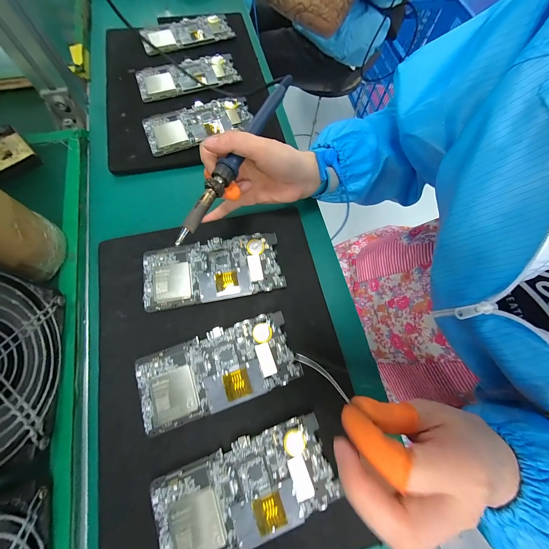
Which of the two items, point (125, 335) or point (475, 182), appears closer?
point (475, 182)

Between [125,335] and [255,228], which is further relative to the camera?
[255,228]

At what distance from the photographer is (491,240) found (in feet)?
0.679

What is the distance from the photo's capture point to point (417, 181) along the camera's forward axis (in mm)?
345

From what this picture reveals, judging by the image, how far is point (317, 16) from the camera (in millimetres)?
554

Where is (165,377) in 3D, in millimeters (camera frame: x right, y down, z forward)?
(-107, 101, 234)

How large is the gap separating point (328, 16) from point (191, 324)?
75.4 centimetres

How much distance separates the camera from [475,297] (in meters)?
0.210

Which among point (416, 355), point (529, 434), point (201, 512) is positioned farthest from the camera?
point (416, 355)

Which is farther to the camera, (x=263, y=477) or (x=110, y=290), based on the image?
(x=110, y=290)

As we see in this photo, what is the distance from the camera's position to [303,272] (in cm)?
28.7

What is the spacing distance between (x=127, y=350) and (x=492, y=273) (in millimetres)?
347

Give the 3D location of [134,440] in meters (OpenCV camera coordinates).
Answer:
(-0.130, 0.154, 0.220)

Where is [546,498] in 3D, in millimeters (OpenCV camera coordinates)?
(178, 146, 156)

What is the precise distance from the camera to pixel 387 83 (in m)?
1.166

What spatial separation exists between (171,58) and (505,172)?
0.478m

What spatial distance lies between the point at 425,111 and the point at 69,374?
1.461 ft

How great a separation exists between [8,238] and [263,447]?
294 millimetres

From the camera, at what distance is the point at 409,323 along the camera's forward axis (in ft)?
1.064

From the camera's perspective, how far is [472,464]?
0.420ft

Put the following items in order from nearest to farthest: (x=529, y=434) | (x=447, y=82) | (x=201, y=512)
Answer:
(x=529, y=434) < (x=201, y=512) < (x=447, y=82)

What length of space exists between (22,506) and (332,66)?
3.517 ft

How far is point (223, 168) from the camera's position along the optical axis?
0.223m
